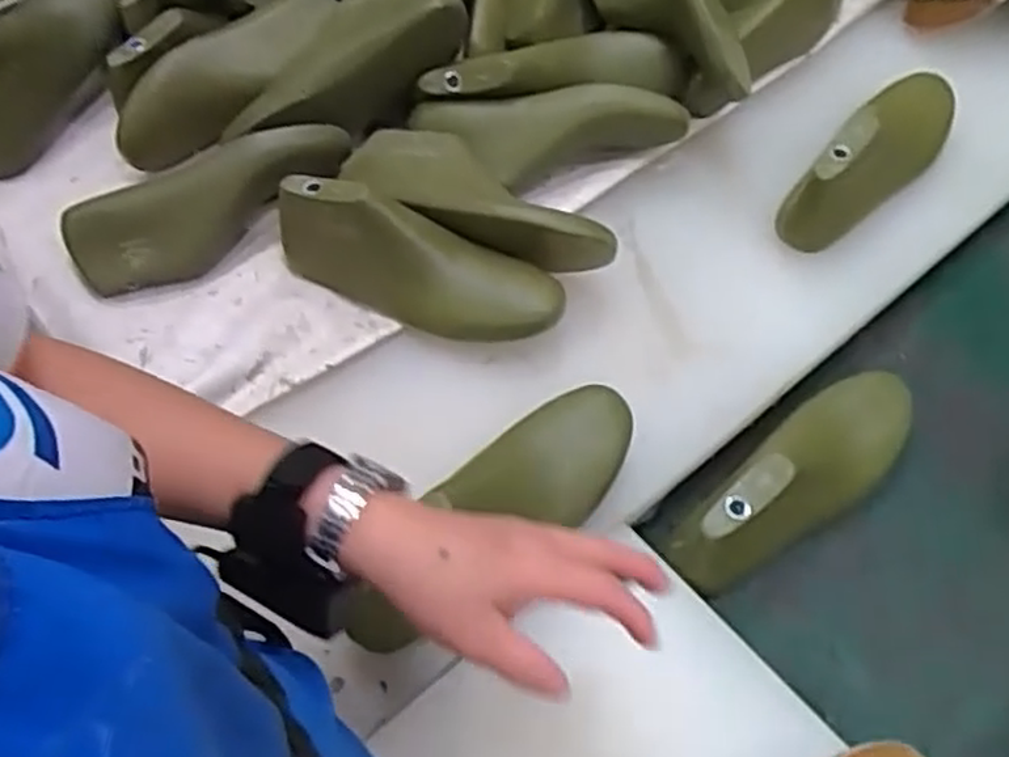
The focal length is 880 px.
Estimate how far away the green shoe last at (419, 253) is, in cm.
68.2
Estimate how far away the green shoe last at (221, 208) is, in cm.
72.9
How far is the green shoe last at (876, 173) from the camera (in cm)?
76.5
